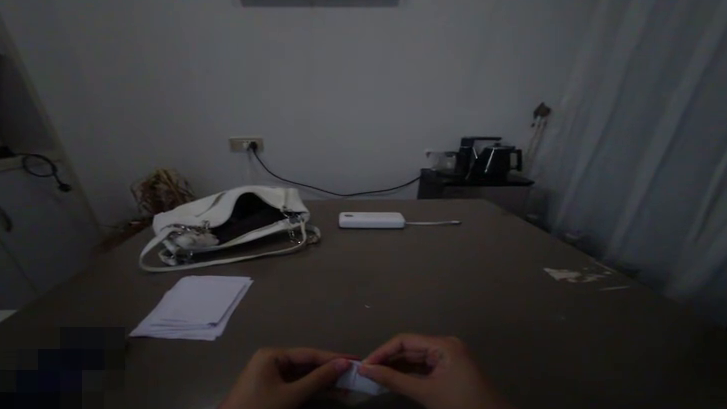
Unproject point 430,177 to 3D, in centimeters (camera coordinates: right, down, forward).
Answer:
(30.9, -16.4, 157.5)

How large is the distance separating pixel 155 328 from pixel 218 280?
136 mm

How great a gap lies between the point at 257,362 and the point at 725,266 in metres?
1.190

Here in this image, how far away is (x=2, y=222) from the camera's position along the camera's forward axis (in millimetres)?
921

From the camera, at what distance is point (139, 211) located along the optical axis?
4.661ft

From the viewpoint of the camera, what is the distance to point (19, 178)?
3.135 feet

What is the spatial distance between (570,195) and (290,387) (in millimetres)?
1643

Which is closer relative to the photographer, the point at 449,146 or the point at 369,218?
the point at 369,218

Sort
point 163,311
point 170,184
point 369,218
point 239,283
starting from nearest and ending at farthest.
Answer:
point 163,311 < point 239,283 < point 369,218 < point 170,184

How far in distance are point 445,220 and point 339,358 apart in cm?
59.4

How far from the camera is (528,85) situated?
1.555 m

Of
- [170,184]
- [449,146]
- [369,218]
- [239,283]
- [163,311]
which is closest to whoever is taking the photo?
[163,311]

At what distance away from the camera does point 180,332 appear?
1.112ft

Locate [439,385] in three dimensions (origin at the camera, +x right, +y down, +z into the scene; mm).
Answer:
(58, 183, 230)

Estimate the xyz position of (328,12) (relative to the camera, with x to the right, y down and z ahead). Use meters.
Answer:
(-0.145, -0.982, 1.344)

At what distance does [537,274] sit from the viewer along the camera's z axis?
0.697 meters

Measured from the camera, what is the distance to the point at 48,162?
1037 mm

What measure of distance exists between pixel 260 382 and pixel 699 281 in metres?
1.104

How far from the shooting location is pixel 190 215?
0.609 meters

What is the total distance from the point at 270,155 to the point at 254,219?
39.76 inches

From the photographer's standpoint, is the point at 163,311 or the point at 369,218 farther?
the point at 369,218

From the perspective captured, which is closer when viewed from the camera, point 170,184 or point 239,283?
point 239,283

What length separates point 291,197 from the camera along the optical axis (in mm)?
683
